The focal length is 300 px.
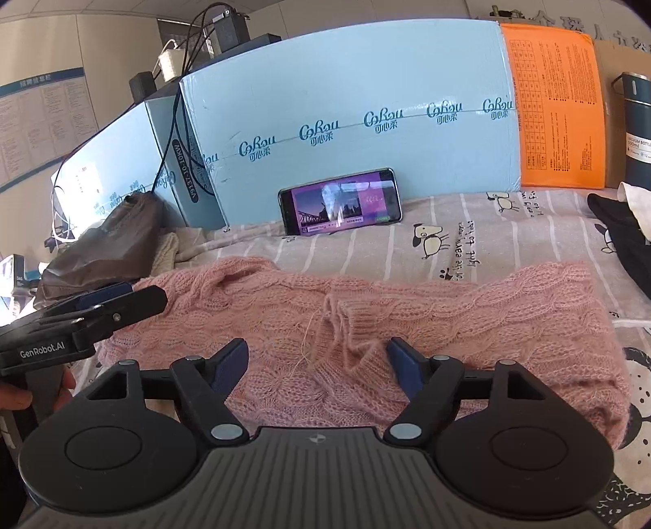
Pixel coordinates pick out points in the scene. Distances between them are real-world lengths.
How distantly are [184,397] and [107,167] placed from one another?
598 millimetres

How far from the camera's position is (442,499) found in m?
0.04

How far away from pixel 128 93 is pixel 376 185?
2.96m

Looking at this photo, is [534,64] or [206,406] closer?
[206,406]

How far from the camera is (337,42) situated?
0.31m

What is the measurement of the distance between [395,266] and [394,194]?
0.14m

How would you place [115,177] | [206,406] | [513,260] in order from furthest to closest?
[115,177]
[513,260]
[206,406]

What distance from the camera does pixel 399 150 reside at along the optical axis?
1.240 feet

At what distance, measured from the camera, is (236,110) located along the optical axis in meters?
0.36

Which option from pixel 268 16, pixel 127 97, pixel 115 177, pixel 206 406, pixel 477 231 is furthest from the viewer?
pixel 268 16

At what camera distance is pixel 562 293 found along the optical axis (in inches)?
5.23

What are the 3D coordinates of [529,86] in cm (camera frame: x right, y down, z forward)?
(34.6, -29.8, 32.8)

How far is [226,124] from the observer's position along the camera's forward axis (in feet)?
1.23

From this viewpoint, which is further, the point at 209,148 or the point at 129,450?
the point at 209,148

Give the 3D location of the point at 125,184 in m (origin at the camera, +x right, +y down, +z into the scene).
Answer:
(-0.361, -0.166, 0.481)

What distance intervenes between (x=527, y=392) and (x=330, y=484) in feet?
0.21

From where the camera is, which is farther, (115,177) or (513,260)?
(115,177)

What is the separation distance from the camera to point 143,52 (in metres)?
2.16

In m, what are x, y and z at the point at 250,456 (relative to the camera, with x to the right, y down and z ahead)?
(-0.012, 0.035, 0.049)

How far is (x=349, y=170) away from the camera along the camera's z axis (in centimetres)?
39.8

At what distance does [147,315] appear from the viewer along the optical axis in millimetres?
169

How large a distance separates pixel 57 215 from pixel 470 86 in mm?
929

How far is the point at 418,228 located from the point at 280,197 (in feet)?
0.65
